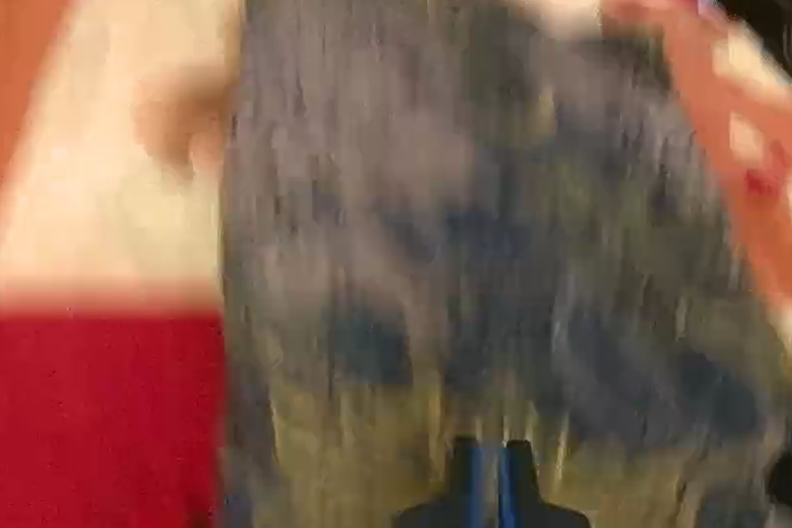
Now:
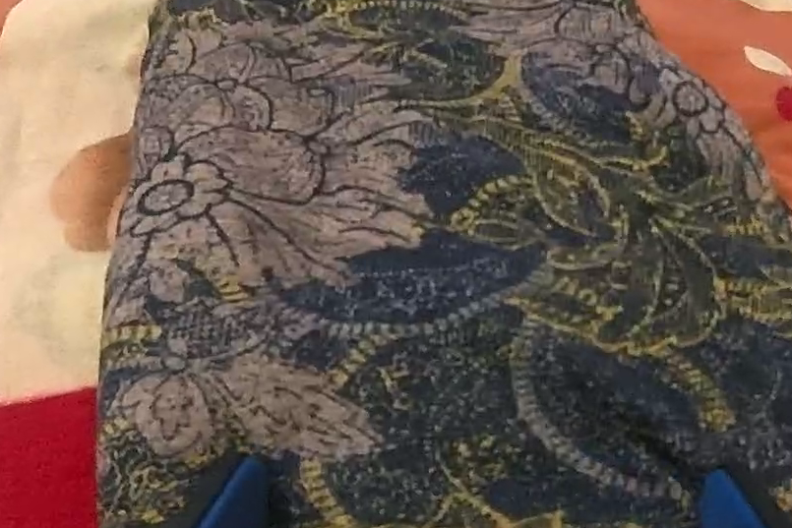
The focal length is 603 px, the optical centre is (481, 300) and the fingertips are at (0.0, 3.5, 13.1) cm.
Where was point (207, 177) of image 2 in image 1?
[298, 147]
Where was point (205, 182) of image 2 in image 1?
[297, 151]
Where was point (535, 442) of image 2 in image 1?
[538, 394]
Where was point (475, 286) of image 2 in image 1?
[501, 274]
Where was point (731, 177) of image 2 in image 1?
[701, 228]
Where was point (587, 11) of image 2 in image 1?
[612, 67]
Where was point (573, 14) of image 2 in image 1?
[604, 69]
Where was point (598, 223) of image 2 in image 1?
[598, 244]
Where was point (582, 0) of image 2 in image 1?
[608, 54]
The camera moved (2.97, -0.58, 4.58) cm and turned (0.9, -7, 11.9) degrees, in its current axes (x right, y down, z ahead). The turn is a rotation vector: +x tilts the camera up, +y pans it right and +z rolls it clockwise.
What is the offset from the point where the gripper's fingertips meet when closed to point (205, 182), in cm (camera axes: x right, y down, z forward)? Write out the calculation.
In image 1: (297, 151)
Lens distortion: too large to triangulate
Estimated depth: about 14.6 cm
Right of the camera: about -7.3 cm
Down from the camera: about -3.1 cm
Offset = (right, down, depth) - fingertips = (-7.3, -3.1, 14.6) - (0.0, 3.5, 13.1) = (-7.3, -6.6, 1.5) cm
Would closing now pinch that exact spot? no
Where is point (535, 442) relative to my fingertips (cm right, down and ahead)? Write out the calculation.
In image 1: (538, 394)
Lens distortion: small
With the camera's turn undone = (538, 394) rotated by (-0.9, 7, -11.9) degrees = (633, 384)
Disparity in x = 633 - 535 = 98 px
Pixels from centre = 633 - 481 = 152 px
Depth = (focal length * move right - pixels from centre * move ahead) / disparity = (603 * 2.97 - 152 * 4.58) / 98 = (1790.91 - 696.16) / 98 = 1094.75 / 98 = 11.2 cm
Right of the camera = (x - centre x) * depth / focal length = (535 - 481) * 11.2 / 603 = 1.0 cm
Down from the camera = (y - centre y) * depth / focal length = (442 - 300) * 11.2 / 603 = 2.6 cm
Offset = (right, down, depth) - fingertips = (1.0, 2.6, 11.2) - (0.0, 3.5, 13.1) = (1.0, -0.9, -1.9) cm
Would closing now pinch that exact spot? maybe
